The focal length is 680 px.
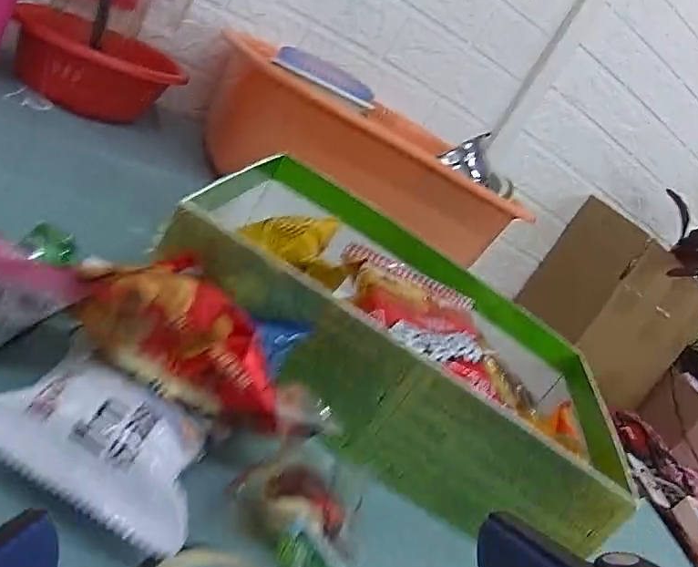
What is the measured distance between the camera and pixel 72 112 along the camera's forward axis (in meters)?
0.54

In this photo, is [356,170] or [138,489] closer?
[138,489]

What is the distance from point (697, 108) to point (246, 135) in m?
0.77

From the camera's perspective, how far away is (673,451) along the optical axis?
3.227ft

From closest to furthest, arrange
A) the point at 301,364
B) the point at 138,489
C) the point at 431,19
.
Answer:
the point at 138,489, the point at 301,364, the point at 431,19

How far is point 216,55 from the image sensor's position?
706 millimetres

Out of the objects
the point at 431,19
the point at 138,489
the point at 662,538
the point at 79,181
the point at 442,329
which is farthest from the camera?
the point at 431,19

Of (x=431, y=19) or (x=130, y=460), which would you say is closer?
(x=130, y=460)

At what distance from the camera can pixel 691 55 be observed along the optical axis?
90.1 centimetres

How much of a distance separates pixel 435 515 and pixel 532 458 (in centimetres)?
5.9

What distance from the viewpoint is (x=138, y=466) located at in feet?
0.64

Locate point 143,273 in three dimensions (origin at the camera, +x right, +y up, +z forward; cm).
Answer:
(-6.8, 0.4, 21.9)

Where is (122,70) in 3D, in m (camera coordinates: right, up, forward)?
(-0.178, 0.176, 0.510)

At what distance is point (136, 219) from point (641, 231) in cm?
71.4

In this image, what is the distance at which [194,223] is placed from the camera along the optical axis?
300 millimetres

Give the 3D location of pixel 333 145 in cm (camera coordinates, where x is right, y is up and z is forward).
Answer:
(-1.1, 11.0, 53.4)

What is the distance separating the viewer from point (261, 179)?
46.5cm

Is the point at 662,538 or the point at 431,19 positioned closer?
the point at 662,538

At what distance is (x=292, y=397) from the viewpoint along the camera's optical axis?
10.14 inches

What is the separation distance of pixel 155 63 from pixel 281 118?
0.19 m

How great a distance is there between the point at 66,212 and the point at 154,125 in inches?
10.92

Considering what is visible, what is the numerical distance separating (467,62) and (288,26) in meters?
0.23

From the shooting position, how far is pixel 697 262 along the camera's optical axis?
88.7cm
